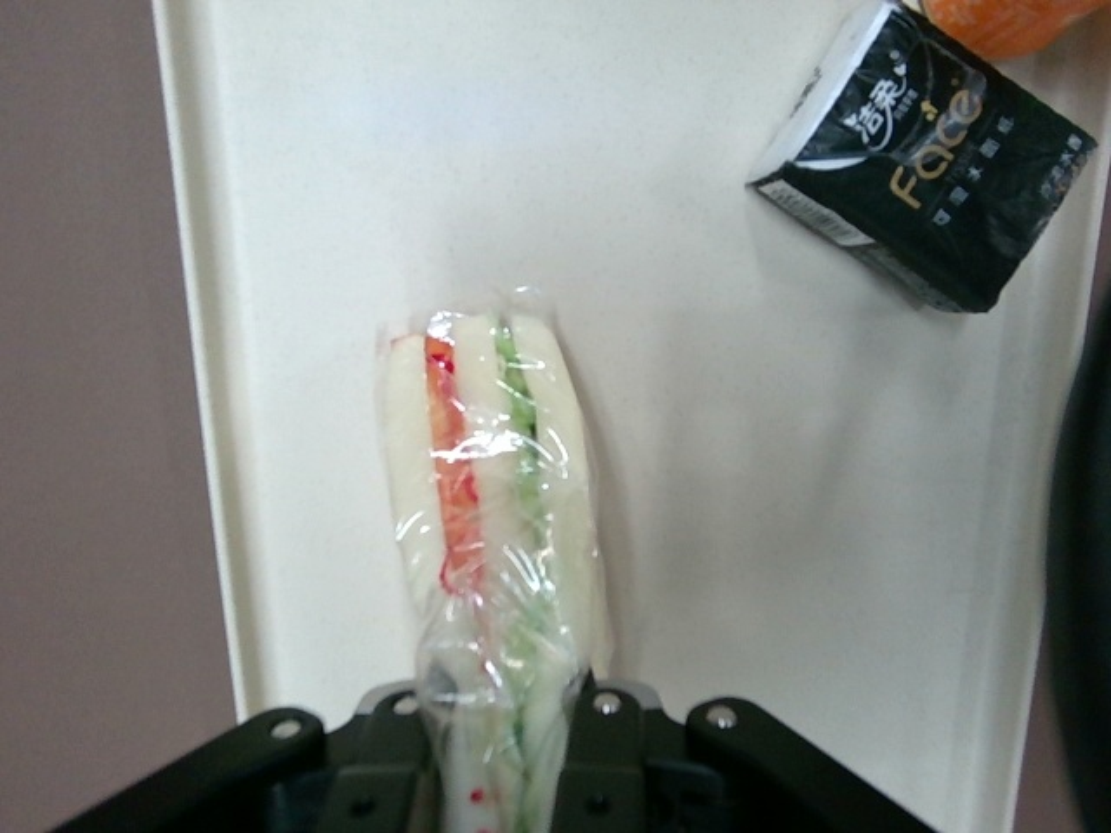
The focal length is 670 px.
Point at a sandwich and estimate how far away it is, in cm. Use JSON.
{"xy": [493, 504], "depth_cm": 14.6}
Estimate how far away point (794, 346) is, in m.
0.208
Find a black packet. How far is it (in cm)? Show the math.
Position in the image: (920, 150)
Edge pixels: (807, 84), (1039, 237)
Span in pixels = sqrt((1039 - 807)^2 + (237 - 84)^2) = 278 px
Real span: about 7.3 cm
Depth = focal length * real span / span in pixels = 670 * 7.3 / 278 = 17.6 cm
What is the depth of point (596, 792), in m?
0.080
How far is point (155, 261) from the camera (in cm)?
20.0
